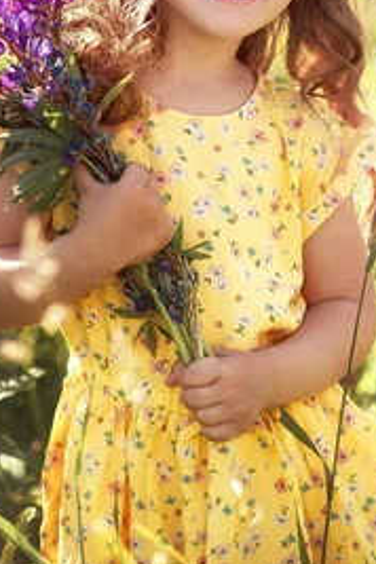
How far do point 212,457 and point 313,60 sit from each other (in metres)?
0.68

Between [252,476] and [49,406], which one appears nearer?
[252,476]

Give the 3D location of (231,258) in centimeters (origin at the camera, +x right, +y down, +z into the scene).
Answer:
(6, -3, 210)

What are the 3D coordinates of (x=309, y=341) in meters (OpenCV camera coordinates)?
(0.17, 0.08, 2.14)

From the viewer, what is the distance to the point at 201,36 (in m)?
2.17

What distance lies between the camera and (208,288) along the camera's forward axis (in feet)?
6.85

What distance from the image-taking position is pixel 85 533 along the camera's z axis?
2.07 m

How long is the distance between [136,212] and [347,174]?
1.54ft

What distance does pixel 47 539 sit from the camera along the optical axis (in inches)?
86.9

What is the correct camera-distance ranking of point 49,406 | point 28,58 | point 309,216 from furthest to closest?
point 49,406
point 309,216
point 28,58

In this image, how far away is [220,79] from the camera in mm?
2221

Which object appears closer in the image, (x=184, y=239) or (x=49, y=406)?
(x=184, y=239)

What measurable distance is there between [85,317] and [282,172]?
364 millimetres

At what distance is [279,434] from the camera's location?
7.02 feet

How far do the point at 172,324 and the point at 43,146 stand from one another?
28 centimetres

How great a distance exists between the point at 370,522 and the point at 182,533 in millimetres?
288

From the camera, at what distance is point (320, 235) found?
88.4 inches

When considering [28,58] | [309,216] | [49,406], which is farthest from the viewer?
[49,406]

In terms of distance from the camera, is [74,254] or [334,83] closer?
[74,254]

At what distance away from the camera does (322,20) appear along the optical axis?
2.36 metres

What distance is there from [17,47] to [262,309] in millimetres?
519

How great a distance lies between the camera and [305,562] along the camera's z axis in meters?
1.87

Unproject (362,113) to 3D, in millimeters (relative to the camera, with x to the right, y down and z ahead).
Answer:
(277, -268, 2370)
